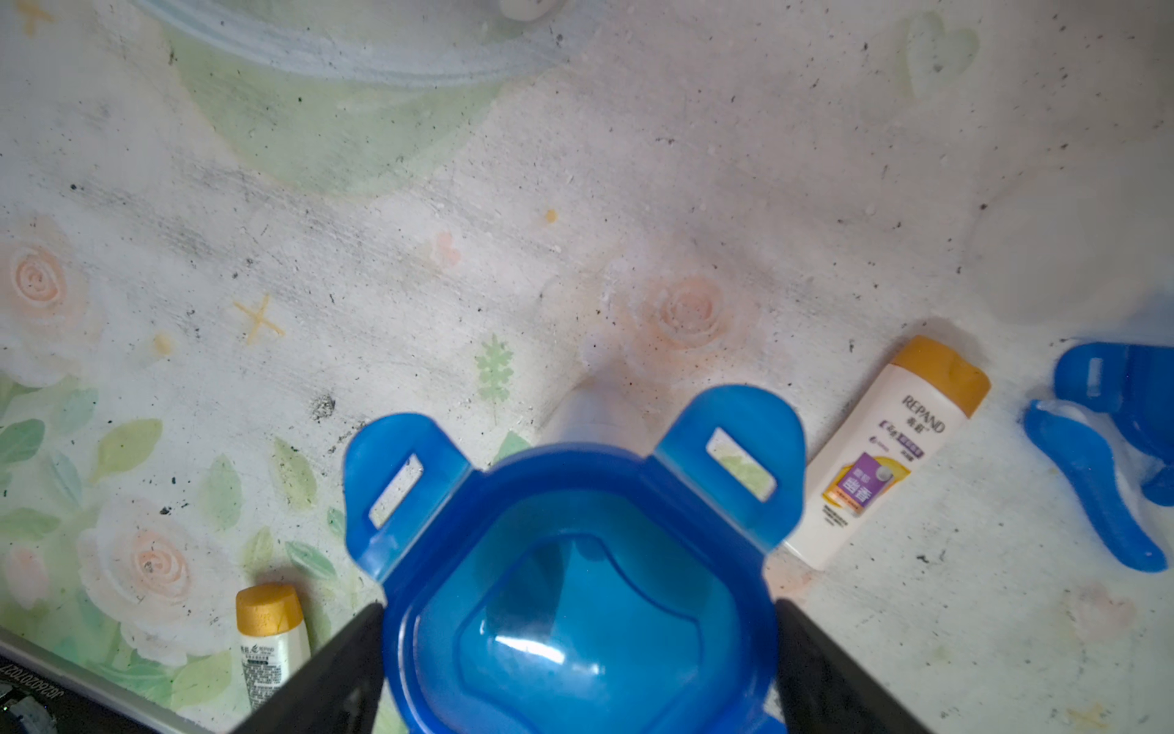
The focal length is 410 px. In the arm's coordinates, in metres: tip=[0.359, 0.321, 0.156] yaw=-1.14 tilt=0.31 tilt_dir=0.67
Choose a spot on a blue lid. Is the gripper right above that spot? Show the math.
Blue lid: pixel (572, 572)
Going straight down, the gripper lands at: (578, 618)
Error right in the image ≈ -0.001 m
Error up in the image ≈ 0.017 m
Image right, in the arm's axes = (cos(yaw), sin(yaw)) = (cos(-1.14), sin(-1.14)) = (0.418, -0.909)
Image up, in the arm's axes = (-sin(yaw), cos(yaw)) = (0.909, 0.418)
Move = error right × image right + error up × image up = -0.001 × (0.418, -0.909) + 0.017 × (0.909, 0.418) = (0.015, 0.008) m
Goal = tip + move = (0.359, 0.321) + (0.015, 0.008) = (0.374, 0.329) m
Length of the move = √(0.015² + 0.008²) = 0.017 m
Lined up (within 0.02 m)? 0.017 < 0.02, so yes
